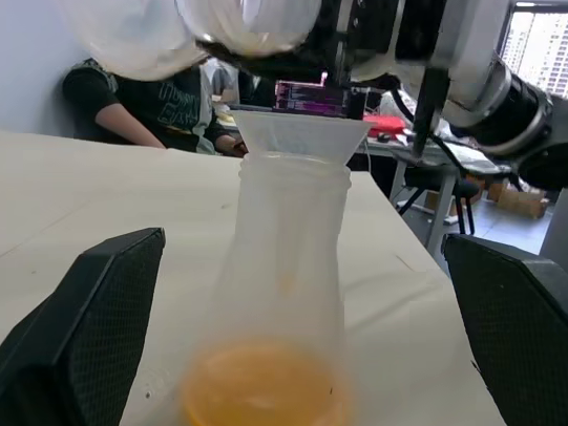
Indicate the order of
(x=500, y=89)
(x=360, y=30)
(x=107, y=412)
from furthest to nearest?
(x=500, y=89) → (x=360, y=30) → (x=107, y=412)

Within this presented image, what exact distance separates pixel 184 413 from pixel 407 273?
0.268m

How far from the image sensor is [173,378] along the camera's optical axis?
0.232m

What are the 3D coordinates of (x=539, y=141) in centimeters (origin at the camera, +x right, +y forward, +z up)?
(19.6, 31.9, 5.5)

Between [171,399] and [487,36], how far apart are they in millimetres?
257

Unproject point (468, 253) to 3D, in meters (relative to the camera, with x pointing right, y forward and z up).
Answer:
(0.041, 0.091, -0.009)

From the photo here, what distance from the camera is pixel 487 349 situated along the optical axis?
3.23 inches

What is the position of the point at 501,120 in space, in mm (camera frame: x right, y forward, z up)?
(161, 308, 69)

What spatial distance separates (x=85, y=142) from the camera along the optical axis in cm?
78.0

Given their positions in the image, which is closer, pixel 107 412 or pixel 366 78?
pixel 107 412

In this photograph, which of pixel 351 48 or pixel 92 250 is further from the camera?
pixel 351 48

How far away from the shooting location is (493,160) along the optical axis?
1.162 ft

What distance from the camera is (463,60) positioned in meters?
0.230

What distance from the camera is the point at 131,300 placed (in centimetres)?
7.8

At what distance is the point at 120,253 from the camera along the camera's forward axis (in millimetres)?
75

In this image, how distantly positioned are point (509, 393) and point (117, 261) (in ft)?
0.245

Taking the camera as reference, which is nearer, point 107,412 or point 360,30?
point 107,412

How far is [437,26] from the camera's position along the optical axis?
216mm

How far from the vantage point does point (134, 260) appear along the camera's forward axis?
7.9cm

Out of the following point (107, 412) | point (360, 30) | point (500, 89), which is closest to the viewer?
point (107, 412)

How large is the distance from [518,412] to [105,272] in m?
0.076

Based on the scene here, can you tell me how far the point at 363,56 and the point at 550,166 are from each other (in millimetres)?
206
